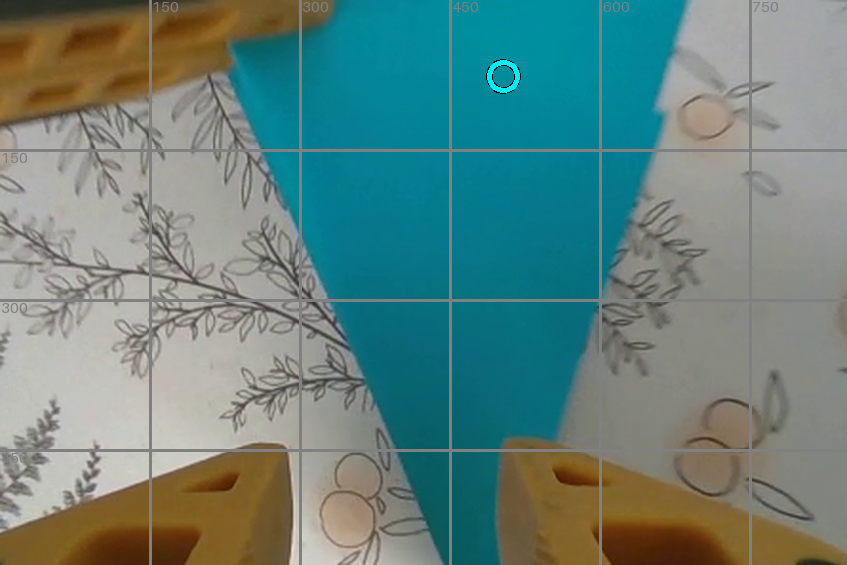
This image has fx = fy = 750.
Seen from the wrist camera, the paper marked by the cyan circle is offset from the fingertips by 20 mm right.
